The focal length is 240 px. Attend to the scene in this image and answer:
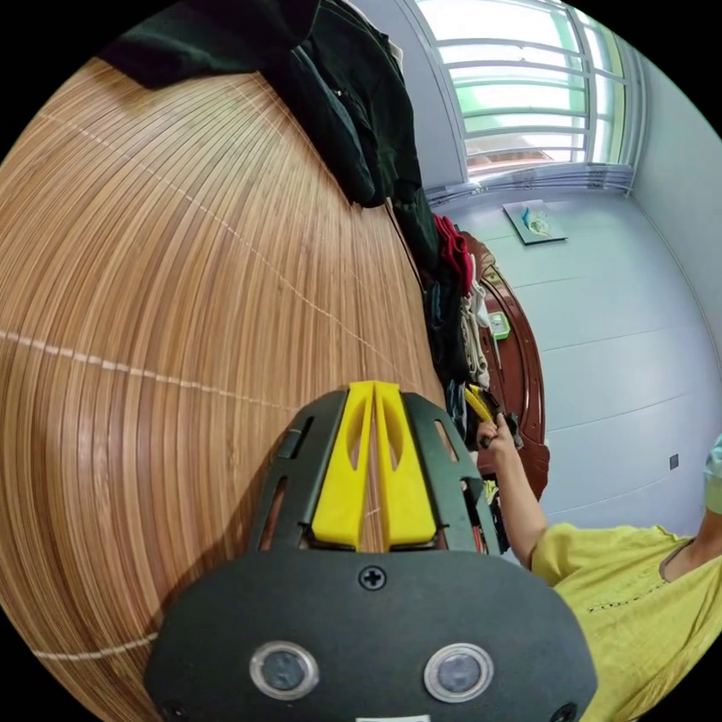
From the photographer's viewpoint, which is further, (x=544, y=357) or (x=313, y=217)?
(x=544, y=357)

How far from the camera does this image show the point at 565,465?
4.947ft

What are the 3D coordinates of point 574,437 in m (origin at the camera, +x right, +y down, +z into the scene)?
(1.868, 0.615, 1.539)

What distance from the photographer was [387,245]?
0.603 m

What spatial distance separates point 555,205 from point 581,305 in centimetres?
159.5

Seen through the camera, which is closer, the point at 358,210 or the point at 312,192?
the point at 312,192

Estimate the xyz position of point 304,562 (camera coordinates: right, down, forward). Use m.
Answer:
(-0.014, 0.047, 0.044)

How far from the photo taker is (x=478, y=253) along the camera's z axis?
7.976ft

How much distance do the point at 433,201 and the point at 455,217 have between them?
374mm

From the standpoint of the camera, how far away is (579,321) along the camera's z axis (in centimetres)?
179.4

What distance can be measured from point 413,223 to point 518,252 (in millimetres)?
2186

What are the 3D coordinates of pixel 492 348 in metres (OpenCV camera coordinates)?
(1.068, -0.123, 1.820)

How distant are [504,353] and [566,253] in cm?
163.9

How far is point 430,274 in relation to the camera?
4.327ft

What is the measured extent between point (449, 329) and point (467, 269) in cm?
47.2

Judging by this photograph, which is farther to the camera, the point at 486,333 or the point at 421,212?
the point at 486,333

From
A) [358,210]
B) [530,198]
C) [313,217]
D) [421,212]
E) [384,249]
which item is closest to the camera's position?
[313,217]

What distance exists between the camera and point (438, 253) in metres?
1.213

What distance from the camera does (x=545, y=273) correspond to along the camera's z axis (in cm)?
210.5

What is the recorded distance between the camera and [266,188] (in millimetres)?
166

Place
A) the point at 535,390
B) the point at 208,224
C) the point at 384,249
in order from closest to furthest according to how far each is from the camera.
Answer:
the point at 208,224 → the point at 384,249 → the point at 535,390

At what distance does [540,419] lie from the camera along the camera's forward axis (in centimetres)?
157.3

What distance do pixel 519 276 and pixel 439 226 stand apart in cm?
157.0
